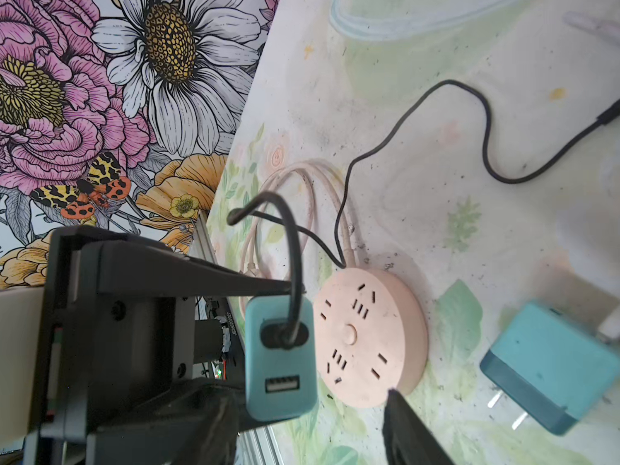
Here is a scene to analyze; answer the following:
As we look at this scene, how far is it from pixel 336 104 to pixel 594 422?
0.30 metres

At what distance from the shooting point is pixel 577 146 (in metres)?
0.15

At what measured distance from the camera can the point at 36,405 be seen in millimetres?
105

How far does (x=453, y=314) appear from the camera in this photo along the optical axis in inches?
7.45

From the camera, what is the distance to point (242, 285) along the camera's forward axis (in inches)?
4.83

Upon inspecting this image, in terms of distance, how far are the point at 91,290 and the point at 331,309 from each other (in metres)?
0.17

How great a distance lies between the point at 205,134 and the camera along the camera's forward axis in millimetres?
568

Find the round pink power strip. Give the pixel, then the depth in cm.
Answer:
(367, 336), 20.7 cm

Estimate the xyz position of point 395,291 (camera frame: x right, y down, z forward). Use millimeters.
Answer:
(62, 41, 202)

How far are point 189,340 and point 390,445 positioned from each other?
0.410ft

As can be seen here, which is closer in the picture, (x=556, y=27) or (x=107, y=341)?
(x=107, y=341)

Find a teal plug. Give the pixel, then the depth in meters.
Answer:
(278, 359), 0.102 meters

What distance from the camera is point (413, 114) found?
0.23m

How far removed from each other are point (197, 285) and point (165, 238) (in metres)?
0.60

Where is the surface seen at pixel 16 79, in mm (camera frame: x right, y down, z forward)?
(-426, -207, 414)

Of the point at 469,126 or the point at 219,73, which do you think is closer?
the point at 469,126

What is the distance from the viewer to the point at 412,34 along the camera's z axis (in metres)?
0.25

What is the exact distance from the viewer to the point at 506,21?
0.19 m

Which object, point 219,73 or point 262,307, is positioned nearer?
point 262,307
